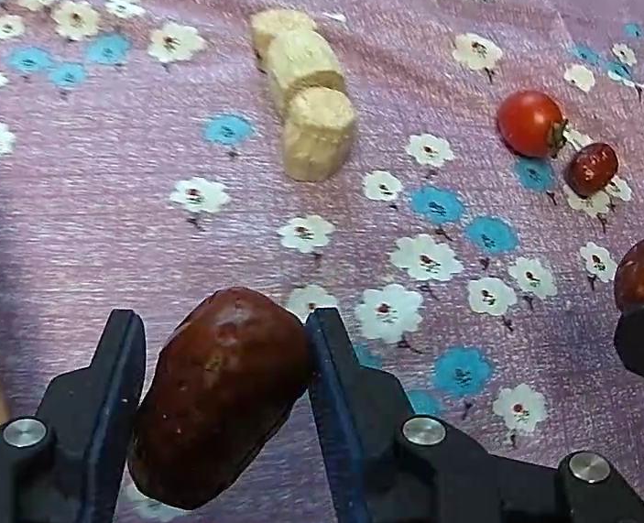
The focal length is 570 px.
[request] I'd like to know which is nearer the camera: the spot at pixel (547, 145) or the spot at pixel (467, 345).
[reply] The spot at pixel (467, 345).
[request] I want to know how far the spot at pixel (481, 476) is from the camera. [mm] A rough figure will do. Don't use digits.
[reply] Seventy-five millimetres.
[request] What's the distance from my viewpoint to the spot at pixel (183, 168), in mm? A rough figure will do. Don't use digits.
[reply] Two hundred twenty-two millimetres.
